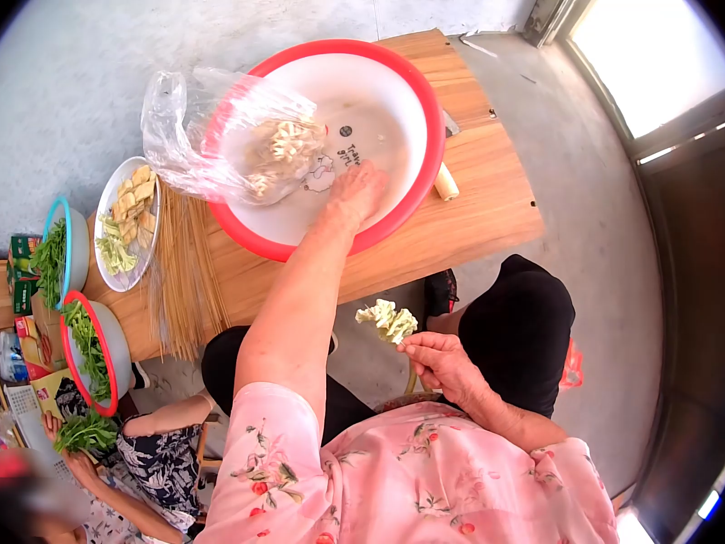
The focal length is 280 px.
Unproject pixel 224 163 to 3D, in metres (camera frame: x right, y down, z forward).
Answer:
(-0.213, -0.168, 0.371)

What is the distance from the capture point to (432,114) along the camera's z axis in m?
0.324

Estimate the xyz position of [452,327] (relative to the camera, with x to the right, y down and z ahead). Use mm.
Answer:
(183, 112, 538)

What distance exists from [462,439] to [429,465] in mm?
48

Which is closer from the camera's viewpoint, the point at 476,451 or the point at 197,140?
the point at 476,451

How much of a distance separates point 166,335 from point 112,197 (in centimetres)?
47.4

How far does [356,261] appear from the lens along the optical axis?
18.26 inches

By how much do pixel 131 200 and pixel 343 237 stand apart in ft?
1.677

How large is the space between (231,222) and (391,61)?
0.340 m

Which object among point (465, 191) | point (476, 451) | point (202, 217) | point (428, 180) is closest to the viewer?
point (476, 451)

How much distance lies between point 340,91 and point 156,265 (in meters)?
0.542

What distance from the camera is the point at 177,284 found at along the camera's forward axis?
0.501m

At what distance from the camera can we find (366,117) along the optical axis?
444 millimetres

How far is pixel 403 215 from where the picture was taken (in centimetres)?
33.6

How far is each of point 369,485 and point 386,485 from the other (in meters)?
0.017

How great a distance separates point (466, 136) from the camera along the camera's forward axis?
0.426 m

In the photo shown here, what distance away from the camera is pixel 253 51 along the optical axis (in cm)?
54.8

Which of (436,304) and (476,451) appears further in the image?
(436,304)

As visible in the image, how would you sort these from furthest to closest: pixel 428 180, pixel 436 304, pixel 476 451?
pixel 436 304 > pixel 428 180 > pixel 476 451

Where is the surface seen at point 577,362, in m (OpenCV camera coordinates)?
(0.576, 0.242, 0.552)

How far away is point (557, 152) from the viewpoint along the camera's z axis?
66.0 centimetres

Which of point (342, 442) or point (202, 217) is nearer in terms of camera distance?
point (342, 442)

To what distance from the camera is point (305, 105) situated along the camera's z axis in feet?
1.211
